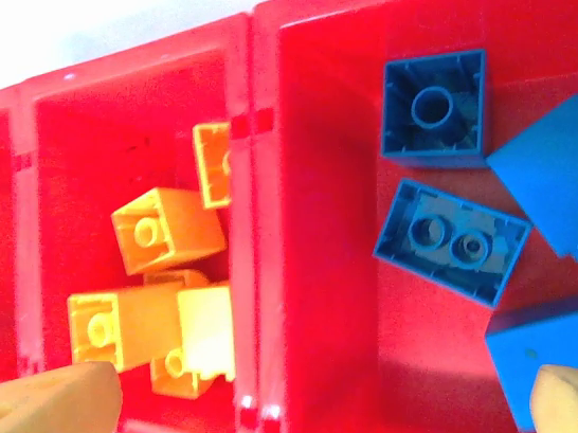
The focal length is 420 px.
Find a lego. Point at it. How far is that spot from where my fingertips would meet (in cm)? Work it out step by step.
Where the fingertips would meet: pixel (325, 383), depth: about 9.4 cm
Lego: pixel (462, 245), depth: about 15.0 cm
Forward = object depth - fingertip depth = 15.0 - 9.4 = 5.6 cm
Right of the fingertips: about 5.0 cm
Down from the fingertips: about -3.0 cm
Distance = sqrt(forward^2 + right^2 + down^2) = sqrt(5.6^2 + 5.0^2 + (-3.0)^2) = 8.1 cm
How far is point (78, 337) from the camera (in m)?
0.18
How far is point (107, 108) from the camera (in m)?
0.19
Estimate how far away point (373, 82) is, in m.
0.16
